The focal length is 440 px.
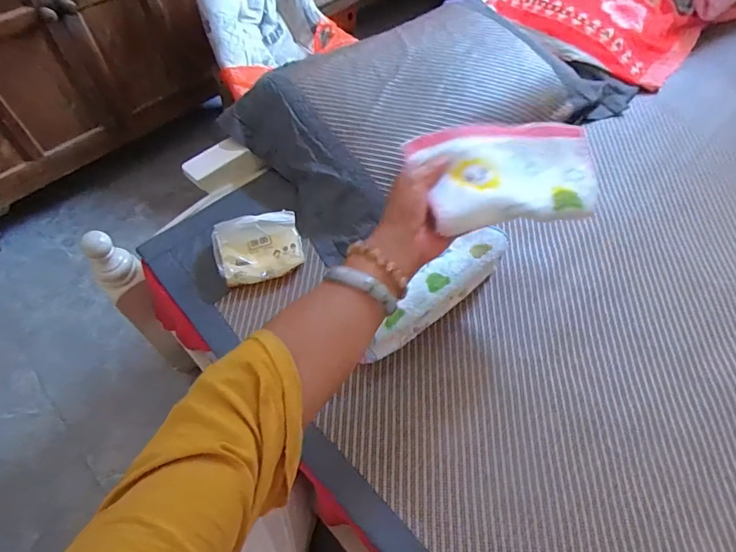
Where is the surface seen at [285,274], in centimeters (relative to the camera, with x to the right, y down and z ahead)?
(-13.0, -0.3, 67.9)

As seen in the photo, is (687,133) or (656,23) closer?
(687,133)

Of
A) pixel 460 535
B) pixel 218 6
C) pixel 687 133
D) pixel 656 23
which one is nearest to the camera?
pixel 460 535

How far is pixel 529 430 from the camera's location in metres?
0.563

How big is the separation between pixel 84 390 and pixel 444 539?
1.000 meters

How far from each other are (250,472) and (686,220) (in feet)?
2.607

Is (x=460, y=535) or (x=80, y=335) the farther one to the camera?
(x=80, y=335)

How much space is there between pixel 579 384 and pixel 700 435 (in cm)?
15.1

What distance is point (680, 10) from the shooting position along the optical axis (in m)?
1.044

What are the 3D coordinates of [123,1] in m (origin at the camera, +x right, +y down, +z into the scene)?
(-0.688, -0.773, 1.209)

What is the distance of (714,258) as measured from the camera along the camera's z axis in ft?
2.341

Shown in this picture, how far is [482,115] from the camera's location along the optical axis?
30.39 inches

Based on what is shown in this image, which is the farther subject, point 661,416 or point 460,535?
point 661,416

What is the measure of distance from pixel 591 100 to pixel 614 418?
0.617 metres

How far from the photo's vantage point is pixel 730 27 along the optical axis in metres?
1.098

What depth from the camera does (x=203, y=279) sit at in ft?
2.251

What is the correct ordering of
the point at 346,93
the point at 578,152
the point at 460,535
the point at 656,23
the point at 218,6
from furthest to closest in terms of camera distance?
the point at 218,6 > the point at 656,23 > the point at 346,93 > the point at 578,152 > the point at 460,535

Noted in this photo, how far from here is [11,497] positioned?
1011 millimetres

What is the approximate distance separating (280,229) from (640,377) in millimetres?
549

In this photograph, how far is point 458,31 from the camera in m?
0.834

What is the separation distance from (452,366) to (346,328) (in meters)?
0.271

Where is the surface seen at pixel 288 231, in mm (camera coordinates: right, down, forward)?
(-121, -67, 658)

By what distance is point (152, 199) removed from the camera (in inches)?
52.75
